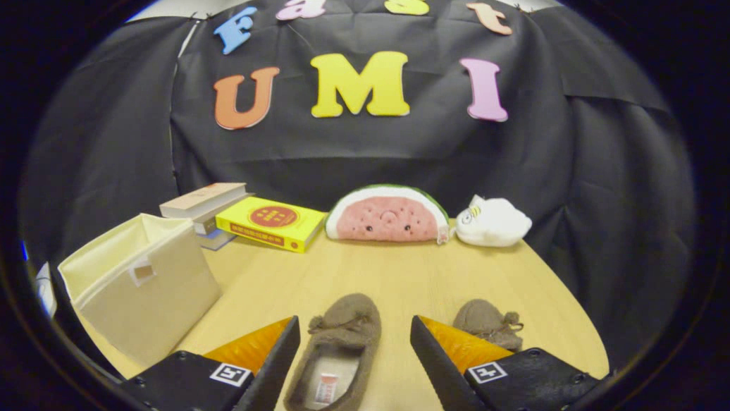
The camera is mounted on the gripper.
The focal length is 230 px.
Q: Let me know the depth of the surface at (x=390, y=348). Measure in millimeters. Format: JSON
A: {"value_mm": 244}
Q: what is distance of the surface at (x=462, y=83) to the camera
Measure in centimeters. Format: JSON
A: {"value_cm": 67.6}
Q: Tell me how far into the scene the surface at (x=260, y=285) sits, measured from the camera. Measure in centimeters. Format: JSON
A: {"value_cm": 37.8}
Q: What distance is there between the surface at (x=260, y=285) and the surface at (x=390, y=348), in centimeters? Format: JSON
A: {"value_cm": 27.5}
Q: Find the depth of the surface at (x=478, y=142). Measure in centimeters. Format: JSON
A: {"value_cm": 74.6}
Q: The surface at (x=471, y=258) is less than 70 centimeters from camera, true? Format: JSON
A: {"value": true}
